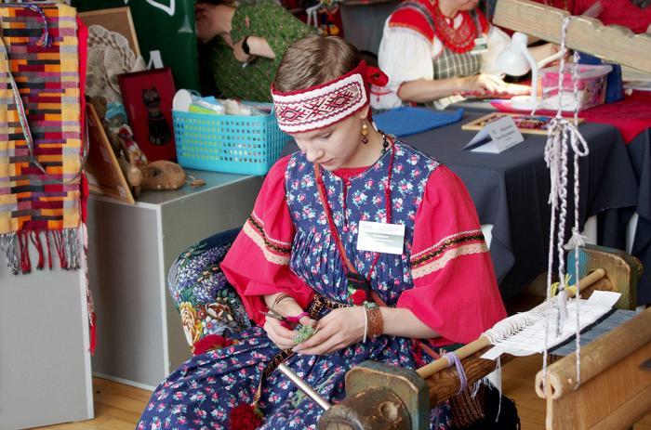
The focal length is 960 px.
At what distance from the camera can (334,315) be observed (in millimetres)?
1875

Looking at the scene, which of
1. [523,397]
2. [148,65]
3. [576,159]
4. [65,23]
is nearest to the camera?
[576,159]

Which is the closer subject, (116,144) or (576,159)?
(576,159)

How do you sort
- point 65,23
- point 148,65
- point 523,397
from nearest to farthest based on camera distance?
point 65,23
point 523,397
point 148,65

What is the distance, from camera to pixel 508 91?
3.75 m

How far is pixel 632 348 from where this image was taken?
1476 millimetres

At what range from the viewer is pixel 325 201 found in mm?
2016

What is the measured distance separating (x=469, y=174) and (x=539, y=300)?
1308mm

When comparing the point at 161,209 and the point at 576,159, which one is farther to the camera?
the point at 161,209

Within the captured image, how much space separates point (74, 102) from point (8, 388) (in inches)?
35.3

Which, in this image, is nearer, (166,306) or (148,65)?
(166,306)

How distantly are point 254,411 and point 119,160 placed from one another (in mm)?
1300

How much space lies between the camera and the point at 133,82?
10.8 feet

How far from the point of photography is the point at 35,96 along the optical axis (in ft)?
8.47

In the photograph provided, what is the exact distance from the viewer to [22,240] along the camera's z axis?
2.71m

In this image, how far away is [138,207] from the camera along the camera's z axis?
9.64 feet

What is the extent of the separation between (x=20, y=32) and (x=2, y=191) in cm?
43

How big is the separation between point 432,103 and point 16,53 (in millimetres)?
1749

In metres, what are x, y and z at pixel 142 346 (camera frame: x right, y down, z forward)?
(-0.59, 0.43, 3.10)

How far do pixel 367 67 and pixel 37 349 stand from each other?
147 centimetres

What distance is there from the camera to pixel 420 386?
1.34 metres

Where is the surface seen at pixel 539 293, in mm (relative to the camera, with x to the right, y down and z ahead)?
(874, 318, 3910)

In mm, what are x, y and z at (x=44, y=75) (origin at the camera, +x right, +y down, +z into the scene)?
(-755, -375, 2576)
